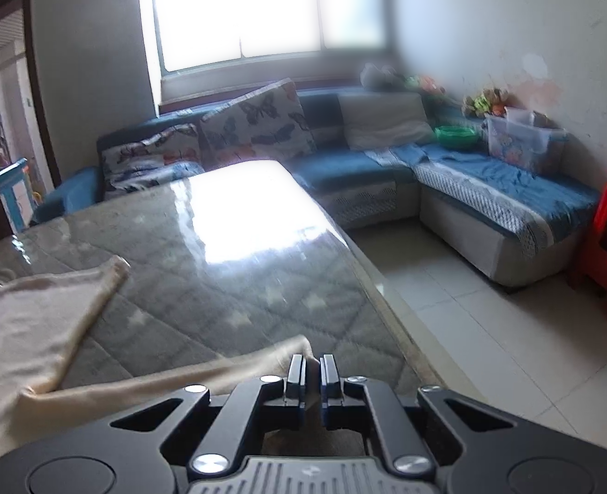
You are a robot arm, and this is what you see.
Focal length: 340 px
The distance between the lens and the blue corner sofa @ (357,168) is 5.6ft.
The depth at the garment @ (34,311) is 1.0ft.
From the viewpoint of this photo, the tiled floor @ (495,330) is 3.6ft away.
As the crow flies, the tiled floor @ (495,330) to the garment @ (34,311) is 4.3ft.
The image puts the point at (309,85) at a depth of 7.9ft.
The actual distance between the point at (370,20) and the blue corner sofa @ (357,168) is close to 6.7ft.
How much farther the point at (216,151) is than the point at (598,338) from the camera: 3.2ft.
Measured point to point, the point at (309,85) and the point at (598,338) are 7.9ft apart.
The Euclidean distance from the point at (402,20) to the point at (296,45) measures 3.2ft.
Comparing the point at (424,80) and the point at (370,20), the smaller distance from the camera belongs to the point at (424,80).
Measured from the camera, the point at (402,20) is 8.3ft away.
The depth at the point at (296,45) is 8.8ft.
